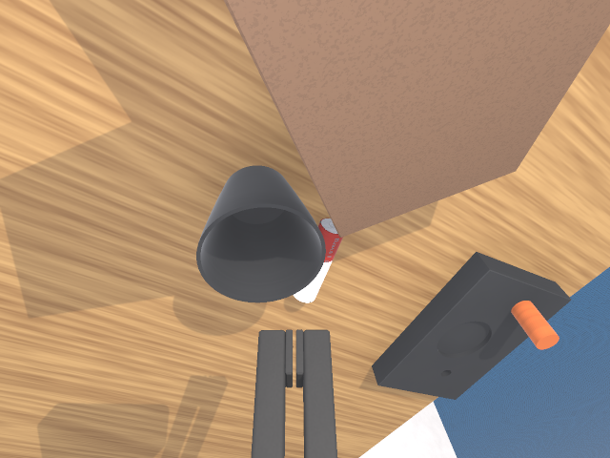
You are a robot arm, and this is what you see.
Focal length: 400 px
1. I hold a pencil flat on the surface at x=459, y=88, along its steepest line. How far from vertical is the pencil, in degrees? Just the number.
58
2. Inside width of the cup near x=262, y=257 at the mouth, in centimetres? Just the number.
4.8
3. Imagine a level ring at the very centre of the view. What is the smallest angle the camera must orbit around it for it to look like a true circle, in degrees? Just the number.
38
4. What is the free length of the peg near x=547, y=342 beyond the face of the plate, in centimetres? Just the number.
2.7
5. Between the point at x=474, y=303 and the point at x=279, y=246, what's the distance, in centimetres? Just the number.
13.3
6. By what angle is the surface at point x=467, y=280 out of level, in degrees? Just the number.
90
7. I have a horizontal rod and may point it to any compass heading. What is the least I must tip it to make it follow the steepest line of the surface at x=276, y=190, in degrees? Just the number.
79
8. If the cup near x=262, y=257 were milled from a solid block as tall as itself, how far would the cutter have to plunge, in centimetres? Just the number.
4.4
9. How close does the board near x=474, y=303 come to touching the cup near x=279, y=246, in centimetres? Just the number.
11.6
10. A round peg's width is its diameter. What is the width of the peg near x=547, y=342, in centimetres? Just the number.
1.4
